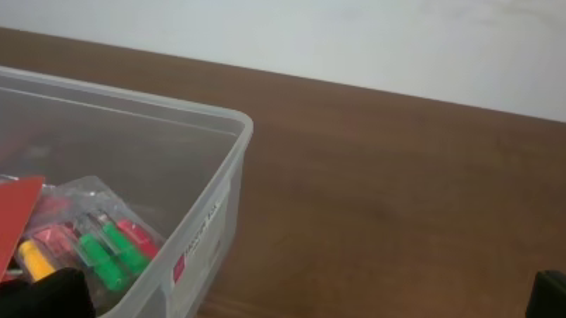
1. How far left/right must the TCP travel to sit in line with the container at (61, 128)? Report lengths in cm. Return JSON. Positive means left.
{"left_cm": 19.1}
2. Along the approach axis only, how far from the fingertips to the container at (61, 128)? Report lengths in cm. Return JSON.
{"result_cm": 24.3}
